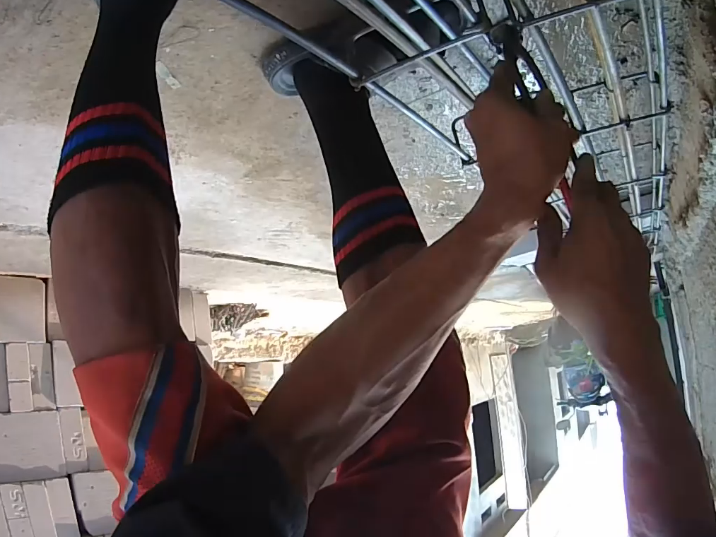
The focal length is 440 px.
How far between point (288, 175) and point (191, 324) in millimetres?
864

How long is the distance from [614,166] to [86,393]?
3.736 feet

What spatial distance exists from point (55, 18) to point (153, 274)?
0.365m

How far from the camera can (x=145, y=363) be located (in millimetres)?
197

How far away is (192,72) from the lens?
49.5cm

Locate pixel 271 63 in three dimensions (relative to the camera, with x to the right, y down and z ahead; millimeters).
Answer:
(-105, -255, 490)

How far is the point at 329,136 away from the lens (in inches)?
18.91

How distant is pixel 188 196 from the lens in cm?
84.8

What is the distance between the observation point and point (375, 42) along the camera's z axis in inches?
16.97

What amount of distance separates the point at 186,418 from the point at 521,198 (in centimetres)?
23.6

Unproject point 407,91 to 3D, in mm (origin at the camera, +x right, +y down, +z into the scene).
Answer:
(75, -271, 625)

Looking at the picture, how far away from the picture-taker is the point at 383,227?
0.423 meters

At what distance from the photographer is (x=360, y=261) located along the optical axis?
0.430 meters

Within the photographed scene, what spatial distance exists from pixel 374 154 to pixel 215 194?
50.9 centimetres

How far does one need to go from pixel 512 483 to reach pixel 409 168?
21.894ft

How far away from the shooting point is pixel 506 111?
0.900 feet

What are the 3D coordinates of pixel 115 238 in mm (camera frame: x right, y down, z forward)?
(-129, -18, 208)

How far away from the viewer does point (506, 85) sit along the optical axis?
296mm
